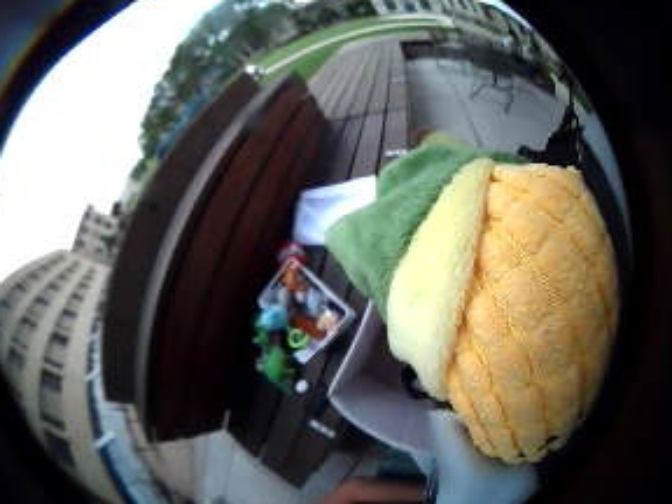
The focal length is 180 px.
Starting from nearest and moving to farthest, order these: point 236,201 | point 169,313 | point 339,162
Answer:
point 169,313 → point 236,201 → point 339,162

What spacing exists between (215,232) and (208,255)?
0.115 m

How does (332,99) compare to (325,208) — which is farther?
(332,99)

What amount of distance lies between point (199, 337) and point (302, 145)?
127.4cm

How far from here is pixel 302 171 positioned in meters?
1.080

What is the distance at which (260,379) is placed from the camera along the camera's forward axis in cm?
78.3

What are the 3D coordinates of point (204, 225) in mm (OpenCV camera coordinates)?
(-569, -116, 644)

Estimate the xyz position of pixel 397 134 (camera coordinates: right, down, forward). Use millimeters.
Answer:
(403, -673, 949)

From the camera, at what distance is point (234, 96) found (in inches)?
30.33

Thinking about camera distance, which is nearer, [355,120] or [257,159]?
[257,159]

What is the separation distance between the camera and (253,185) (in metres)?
0.818

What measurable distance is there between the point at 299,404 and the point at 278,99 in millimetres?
1662

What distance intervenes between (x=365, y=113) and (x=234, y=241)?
1.254m

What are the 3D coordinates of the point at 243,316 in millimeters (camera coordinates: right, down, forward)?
(-483, 365, 873)

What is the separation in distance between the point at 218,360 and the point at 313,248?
0.817 metres

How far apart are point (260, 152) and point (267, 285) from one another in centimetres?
75.3

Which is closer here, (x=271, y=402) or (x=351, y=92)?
(x=271, y=402)

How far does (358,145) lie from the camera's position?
1034mm

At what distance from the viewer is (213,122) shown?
2.384 feet

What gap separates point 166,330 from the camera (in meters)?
0.527

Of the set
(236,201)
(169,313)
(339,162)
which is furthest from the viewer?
(339,162)

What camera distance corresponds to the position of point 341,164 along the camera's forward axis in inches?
40.48

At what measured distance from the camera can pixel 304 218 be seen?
100.3cm
